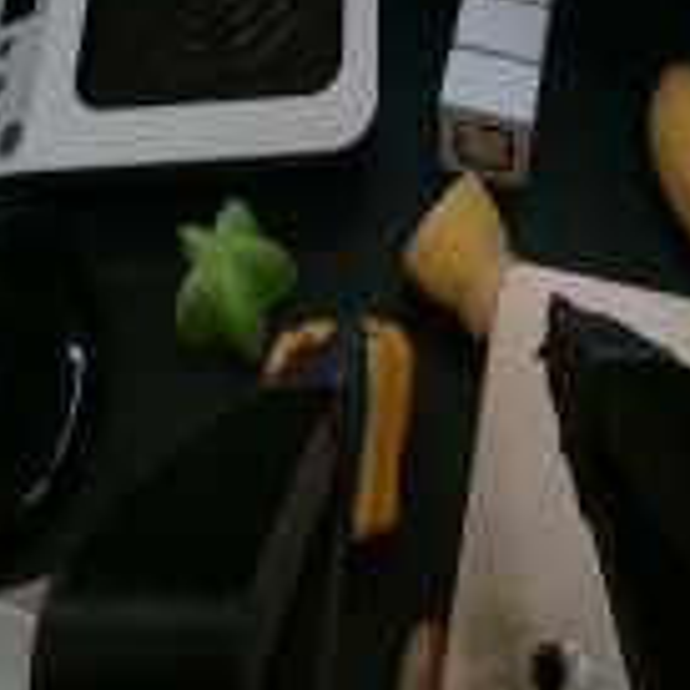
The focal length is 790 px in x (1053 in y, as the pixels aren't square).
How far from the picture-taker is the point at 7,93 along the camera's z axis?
360mm

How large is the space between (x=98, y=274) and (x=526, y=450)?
22.2 cm

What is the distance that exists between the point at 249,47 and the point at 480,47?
0.335 feet

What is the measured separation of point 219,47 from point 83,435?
13.6cm

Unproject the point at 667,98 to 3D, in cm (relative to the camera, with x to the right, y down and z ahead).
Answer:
(13.7, -7.9, 32.1)

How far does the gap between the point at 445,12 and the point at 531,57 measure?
2.87 inches

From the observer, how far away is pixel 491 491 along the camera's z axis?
0.641ft

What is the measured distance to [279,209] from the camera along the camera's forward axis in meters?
0.35

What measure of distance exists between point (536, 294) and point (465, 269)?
9.5 cm

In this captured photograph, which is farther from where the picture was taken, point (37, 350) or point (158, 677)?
point (37, 350)

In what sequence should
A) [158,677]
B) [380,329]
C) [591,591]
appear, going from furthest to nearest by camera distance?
[380,329] > [591,591] > [158,677]

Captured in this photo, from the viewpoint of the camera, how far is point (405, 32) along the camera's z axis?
0.38m

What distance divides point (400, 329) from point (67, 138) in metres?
0.16

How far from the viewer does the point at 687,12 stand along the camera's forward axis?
1.179 ft

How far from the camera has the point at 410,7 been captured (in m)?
0.38

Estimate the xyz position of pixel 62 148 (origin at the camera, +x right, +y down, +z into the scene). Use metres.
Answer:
(-0.119, -0.063, 0.343)

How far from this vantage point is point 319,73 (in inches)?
13.28

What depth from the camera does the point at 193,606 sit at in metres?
0.07

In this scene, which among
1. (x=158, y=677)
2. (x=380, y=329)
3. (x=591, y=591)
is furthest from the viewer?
(x=380, y=329)

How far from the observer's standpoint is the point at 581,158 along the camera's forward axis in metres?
0.34

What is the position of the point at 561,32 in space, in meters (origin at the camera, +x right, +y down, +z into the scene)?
(0.104, -0.112, 0.365)

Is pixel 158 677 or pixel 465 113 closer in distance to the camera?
pixel 158 677

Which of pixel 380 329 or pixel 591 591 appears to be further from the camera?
pixel 380 329
